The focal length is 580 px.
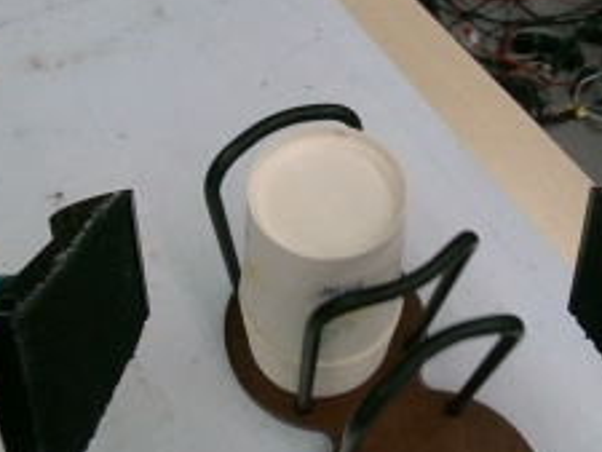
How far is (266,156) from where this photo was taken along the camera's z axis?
201mm

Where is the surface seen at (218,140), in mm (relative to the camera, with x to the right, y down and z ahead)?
(-54, -55, 382)

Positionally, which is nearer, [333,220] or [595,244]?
[595,244]

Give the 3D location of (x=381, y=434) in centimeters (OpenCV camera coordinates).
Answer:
(3.8, 10.0, 27.1)

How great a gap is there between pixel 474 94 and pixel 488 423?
0.250m

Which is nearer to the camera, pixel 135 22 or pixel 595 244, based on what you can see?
pixel 595 244

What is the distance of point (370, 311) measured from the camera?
0.698ft

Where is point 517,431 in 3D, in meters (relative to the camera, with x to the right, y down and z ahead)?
(0.105, 0.100, 0.273)

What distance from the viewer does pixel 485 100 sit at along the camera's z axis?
0.427 metres

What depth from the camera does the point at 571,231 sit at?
0.363 metres

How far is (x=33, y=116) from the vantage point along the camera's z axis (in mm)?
391

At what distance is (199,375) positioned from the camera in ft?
0.976

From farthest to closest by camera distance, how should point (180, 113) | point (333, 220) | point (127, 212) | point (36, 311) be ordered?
point (180, 113) > point (333, 220) > point (127, 212) > point (36, 311)

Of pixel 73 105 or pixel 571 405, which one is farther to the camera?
pixel 73 105

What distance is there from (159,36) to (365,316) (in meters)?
0.309

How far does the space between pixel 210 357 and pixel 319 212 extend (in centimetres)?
14.5

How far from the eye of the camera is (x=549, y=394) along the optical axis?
29.4cm

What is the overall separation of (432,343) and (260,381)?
0.437ft

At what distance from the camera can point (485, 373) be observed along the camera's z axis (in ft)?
0.752

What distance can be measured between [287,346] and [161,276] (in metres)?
0.121

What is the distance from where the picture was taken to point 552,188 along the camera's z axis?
1.254 feet

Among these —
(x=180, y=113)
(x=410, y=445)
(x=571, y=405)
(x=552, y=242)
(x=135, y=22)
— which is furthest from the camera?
(x=135, y=22)

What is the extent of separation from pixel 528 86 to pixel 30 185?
3.976 feet
